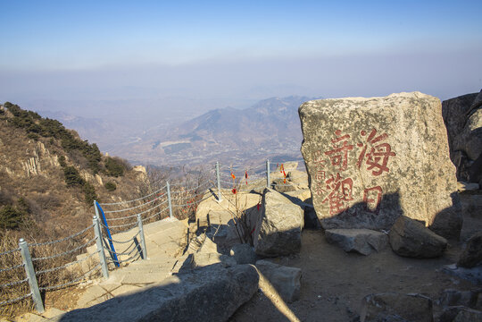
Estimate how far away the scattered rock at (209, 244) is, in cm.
530.3
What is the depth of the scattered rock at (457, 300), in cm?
274.6
